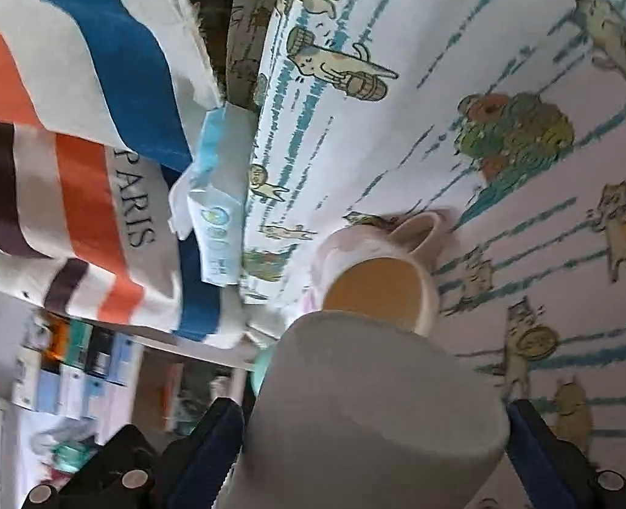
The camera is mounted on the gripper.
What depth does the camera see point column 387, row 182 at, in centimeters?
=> About 25.1 centimeters.
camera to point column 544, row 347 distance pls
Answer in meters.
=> About 0.139 meters.
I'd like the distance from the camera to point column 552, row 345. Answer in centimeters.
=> About 13.4 centimeters.
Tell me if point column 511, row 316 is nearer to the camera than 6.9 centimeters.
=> No.
